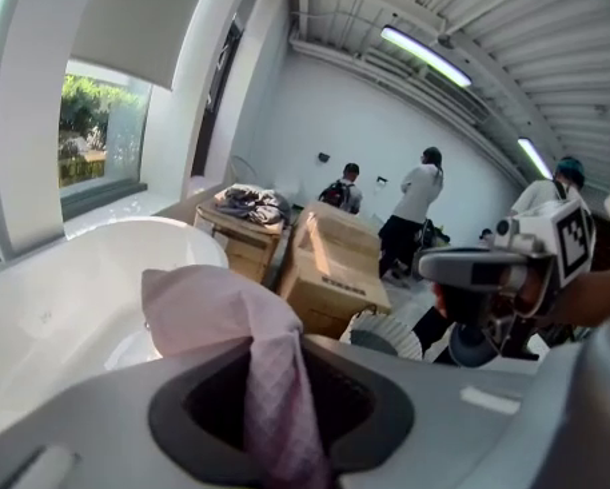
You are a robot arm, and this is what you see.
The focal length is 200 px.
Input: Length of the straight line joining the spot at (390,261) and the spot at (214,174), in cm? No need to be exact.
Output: 206 cm
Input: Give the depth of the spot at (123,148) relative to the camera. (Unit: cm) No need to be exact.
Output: 83 cm
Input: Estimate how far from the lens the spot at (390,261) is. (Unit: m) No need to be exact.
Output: 2.17 m
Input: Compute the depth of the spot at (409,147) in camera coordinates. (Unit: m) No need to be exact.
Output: 3.06 m
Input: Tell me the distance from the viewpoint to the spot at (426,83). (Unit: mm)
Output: 2145 mm
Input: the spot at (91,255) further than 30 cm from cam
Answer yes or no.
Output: yes
